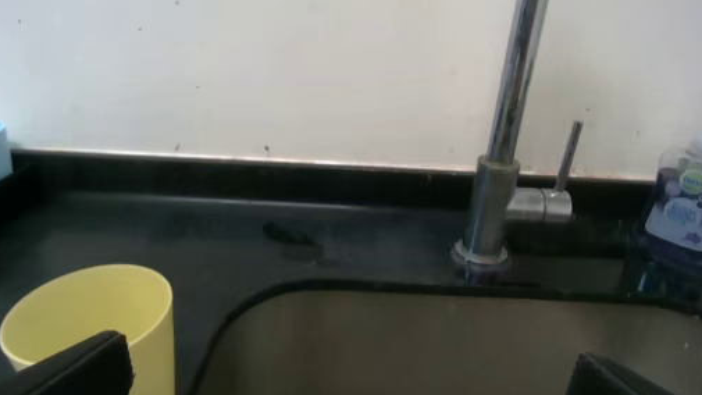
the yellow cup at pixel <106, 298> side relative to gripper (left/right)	left
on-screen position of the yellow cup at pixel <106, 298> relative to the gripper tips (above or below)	above
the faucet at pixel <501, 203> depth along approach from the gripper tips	0.29 metres
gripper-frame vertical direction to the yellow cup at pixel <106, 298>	down
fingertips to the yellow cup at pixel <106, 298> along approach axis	0.14 metres
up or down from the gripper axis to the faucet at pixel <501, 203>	down
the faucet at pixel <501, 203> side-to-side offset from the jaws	0.13 metres right
